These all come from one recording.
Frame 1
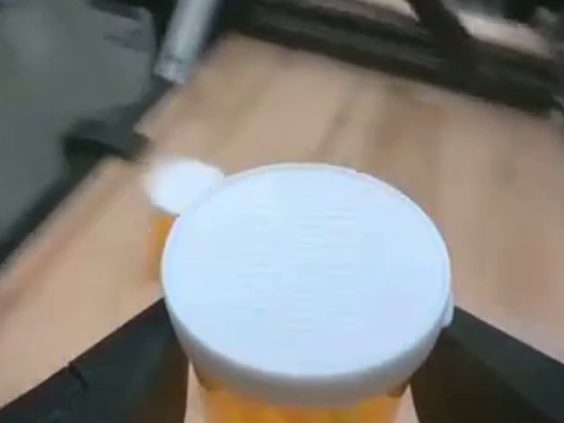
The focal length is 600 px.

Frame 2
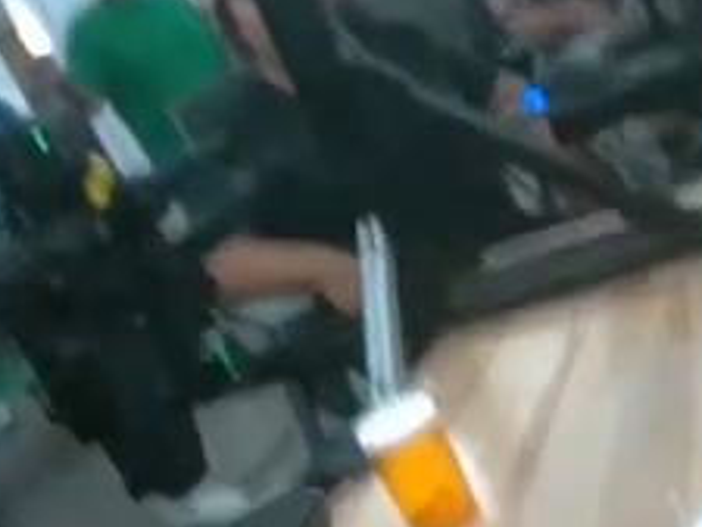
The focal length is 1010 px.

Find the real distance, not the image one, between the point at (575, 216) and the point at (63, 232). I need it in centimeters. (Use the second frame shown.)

41

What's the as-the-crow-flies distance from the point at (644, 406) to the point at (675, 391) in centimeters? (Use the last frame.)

2

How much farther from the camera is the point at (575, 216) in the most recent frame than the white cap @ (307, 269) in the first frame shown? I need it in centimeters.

76

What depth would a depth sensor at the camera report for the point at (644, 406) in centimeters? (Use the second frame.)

56

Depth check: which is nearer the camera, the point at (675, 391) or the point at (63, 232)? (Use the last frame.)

point at (675, 391)

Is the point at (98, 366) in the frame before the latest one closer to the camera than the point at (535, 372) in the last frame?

Yes.

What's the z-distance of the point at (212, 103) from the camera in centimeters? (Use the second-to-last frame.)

49

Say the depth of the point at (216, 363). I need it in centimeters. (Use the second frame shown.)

94

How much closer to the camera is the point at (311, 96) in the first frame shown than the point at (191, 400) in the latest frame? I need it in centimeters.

43

